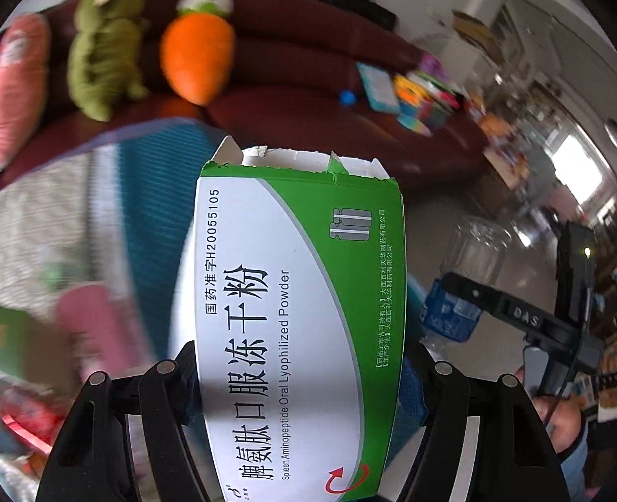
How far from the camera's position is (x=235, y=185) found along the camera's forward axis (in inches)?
2.86

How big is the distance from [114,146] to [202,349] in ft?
1.568

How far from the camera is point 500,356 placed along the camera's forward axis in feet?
3.332

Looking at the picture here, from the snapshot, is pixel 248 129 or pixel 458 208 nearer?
pixel 248 129

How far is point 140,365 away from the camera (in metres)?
0.187

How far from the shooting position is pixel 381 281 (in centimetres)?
7.6

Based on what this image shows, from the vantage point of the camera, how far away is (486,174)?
1.418 m

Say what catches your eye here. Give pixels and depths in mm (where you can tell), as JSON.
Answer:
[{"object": "pink pack", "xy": [98, 321], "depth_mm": 152}, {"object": "bottle", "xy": [469, 272]}]

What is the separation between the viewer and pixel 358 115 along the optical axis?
2.969 feet

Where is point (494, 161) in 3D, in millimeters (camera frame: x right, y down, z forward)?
(1267, -618, 1287)

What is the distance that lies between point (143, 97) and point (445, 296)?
84.8 centimetres

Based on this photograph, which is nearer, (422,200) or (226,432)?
(226,432)

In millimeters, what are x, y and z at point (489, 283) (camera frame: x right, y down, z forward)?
(180, 31, 202)

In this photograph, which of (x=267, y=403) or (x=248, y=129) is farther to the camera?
(x=248, y=129)

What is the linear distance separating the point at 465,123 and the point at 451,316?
5.464 ft

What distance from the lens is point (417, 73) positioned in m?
1.105

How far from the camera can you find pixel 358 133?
30.69 inches

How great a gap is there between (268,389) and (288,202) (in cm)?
5.6
